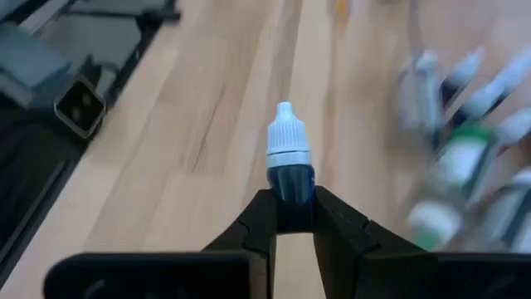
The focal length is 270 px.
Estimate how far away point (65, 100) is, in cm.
22.0
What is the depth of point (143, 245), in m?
0.20
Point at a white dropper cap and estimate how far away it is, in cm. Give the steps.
Location: (288, 149)
Opposite edges: (268, 134), (305, 134)
Apparent size = 305 − 268 = 37 px
Actual size ≈ 1.5 cm
Depth = focal length × actual size / apparent size = 270 × 1.5 / 37 = 10.9 cm
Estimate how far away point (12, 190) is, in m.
0.22
